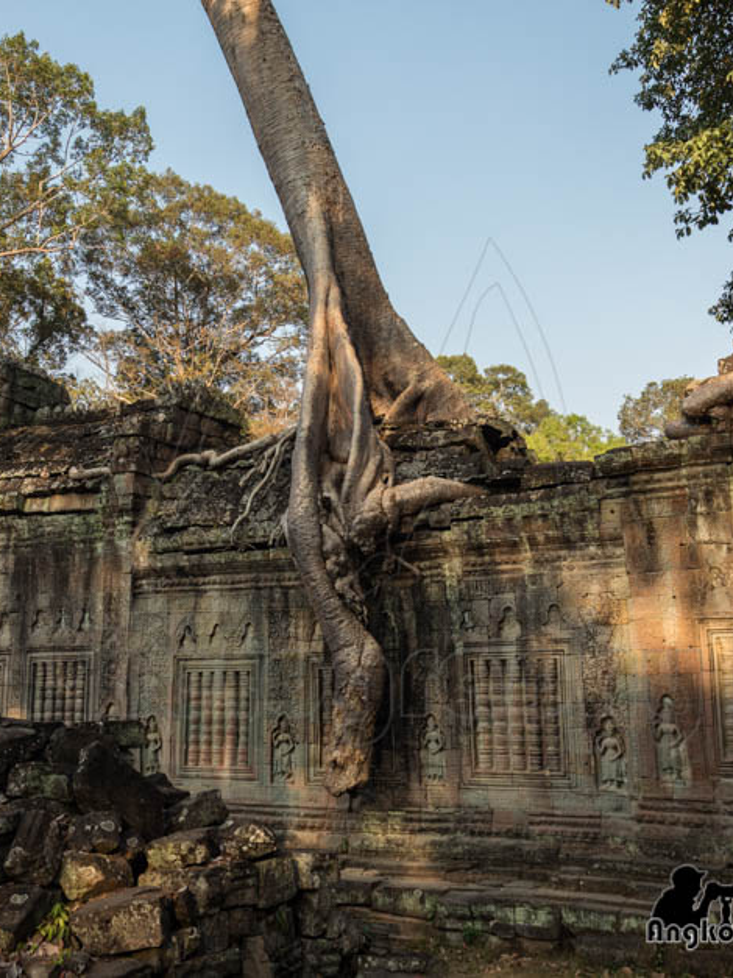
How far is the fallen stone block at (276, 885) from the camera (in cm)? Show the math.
Edges: (276, 856), (276, 905)
Actual size ~ 24.9 cm
Size in the image = 905 - 856 = 49 px
Focal length ~ 1040 px
Distance from the camera = focal length * actual size / size in the image = 1040 * 24.9 / 49 = 528.5 cm
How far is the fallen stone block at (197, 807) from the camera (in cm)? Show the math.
Edges: (172, 820), (228, 809)
Actual size ~ 30.7 cm
Size in the image = sqrt((228 - 172)**2 + (820 - 809)**2) = 57 px
Distance from the camera = focal length * actual size / size in the image = 1040 * 30.7 / 57 = 560.1 cm
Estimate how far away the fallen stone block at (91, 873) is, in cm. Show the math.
Edges: (58, 877), (132, 876)
Actual size ~ 34.5 cm
Size in the image = sqrt((132 - 58)**2 + (877 - 876)**2) = 74 px
Distance from the camera = focal length * actual size / size in the image = 1040 * 34.5 / 74 = 484.9 cm
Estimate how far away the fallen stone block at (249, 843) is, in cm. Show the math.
Edges: (220, 840), (277, 840)
Actual size ~ 29.5 cm
Size in the image = 277 - 220 = 57 px
Distance from the camera = focal length * actual size / size in the image = 1040 * 29.5 / 57 = 538.2 cm
